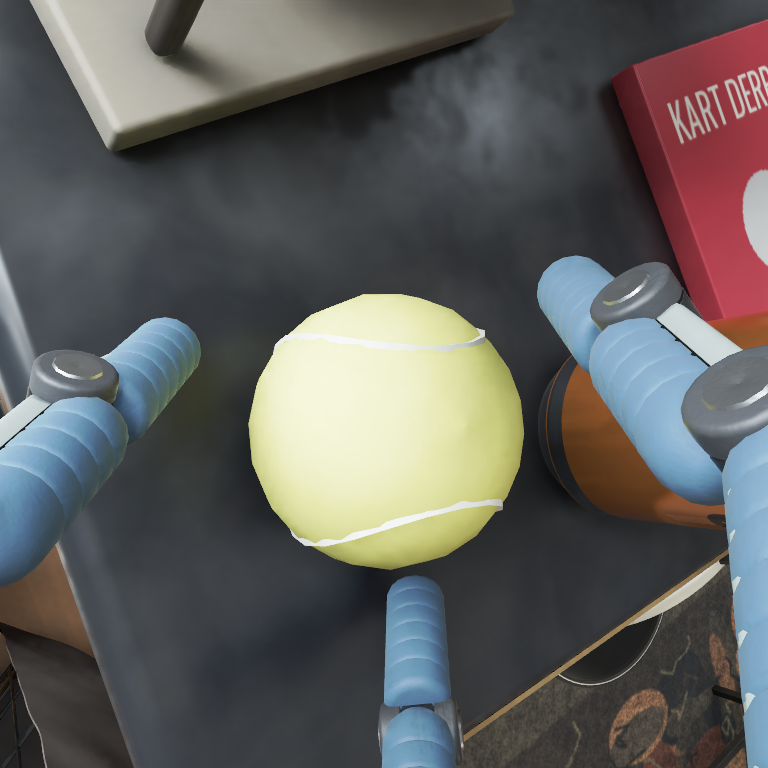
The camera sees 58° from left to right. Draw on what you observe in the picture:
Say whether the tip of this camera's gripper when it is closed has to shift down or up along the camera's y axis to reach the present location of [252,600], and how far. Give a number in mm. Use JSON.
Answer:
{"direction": "down", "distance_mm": 44}

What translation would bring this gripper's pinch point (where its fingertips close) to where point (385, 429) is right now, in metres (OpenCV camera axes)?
(0.001, -0.004, -0.029)

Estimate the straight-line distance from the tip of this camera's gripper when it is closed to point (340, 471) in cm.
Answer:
2.9

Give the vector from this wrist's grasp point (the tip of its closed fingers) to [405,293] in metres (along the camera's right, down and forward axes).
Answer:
(0.007, -0.041, 0.048)

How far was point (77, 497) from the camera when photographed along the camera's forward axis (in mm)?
107

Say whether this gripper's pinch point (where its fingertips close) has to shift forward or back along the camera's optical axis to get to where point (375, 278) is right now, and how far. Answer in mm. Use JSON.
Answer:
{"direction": "forward", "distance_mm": 43}

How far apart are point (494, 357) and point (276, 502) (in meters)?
0.058

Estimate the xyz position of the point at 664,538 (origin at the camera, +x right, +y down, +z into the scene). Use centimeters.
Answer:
(10.6, 5.8, 26.3)

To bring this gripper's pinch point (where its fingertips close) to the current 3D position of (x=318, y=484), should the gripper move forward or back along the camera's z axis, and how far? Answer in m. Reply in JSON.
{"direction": "back", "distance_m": 0.024}

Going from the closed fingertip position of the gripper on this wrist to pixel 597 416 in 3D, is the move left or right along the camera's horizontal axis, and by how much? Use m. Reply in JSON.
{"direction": "right", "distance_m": 0.063}

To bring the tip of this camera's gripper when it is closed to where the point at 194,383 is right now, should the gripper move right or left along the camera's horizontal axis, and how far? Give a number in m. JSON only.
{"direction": "left", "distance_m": 0.049}

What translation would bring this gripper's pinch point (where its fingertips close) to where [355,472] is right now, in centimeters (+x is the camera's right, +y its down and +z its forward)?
(-0.5, 0.5, -2.8)

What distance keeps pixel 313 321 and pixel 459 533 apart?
5.7cm

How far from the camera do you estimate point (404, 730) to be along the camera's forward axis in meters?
0.149

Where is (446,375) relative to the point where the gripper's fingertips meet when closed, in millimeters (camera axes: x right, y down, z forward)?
(13, -15, -24)

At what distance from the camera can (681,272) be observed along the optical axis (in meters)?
0.279

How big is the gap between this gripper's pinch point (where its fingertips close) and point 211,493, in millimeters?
49

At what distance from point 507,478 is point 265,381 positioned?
58 millimetres

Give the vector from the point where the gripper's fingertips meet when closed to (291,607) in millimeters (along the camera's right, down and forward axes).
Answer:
(-25, 47, 22)

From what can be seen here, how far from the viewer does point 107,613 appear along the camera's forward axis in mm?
167
